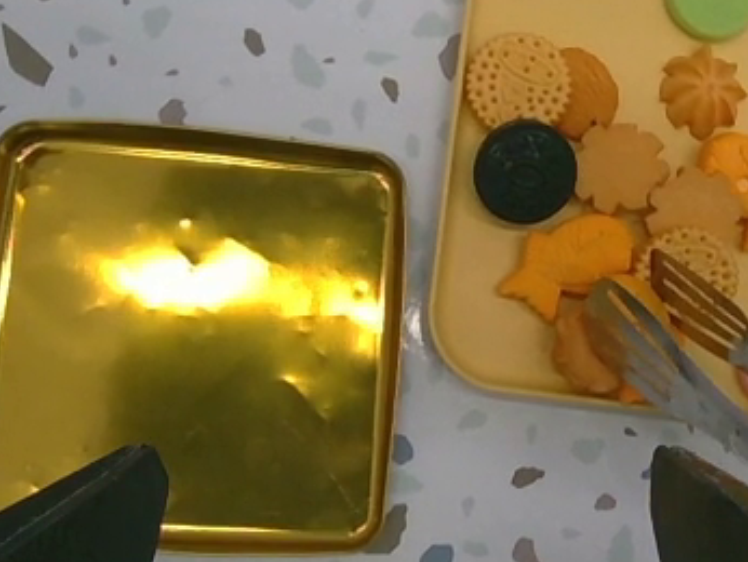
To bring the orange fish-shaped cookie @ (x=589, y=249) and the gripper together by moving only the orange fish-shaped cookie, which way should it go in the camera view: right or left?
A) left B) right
A

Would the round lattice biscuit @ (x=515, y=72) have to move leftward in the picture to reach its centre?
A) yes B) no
A

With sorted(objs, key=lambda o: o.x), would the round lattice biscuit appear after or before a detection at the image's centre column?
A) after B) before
A

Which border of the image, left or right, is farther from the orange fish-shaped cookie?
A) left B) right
A

